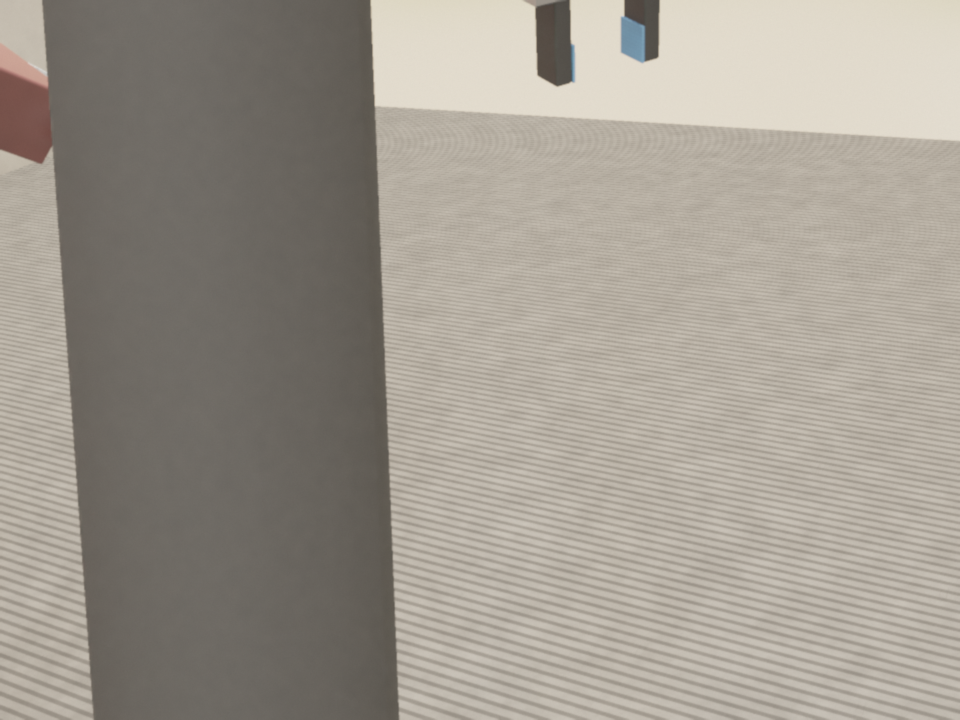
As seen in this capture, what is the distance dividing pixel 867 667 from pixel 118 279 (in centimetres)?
194.9

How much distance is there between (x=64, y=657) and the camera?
228.0 cm

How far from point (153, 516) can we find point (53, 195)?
486.3cm

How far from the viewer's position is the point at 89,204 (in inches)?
10.30

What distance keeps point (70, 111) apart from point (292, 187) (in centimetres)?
4.0

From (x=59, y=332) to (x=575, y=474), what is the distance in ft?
5.037

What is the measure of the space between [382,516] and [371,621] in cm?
1.9

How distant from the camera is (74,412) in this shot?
276 mm

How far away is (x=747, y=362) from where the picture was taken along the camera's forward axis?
3104 millimetres

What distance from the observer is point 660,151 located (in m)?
4.744

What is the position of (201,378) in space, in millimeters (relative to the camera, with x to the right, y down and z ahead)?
(-47, 3, 260)

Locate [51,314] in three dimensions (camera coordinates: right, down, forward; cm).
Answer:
(-105.5, -11.2, 379.2)

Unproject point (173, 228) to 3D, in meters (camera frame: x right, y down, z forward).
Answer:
(-0.051, -0.022, 0.256)

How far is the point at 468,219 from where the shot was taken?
4.239 m

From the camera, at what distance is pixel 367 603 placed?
28.2 centimetres

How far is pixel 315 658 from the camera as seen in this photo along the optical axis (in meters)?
0.273

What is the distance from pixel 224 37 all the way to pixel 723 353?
2.958 m

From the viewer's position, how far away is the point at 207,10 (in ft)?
0.823
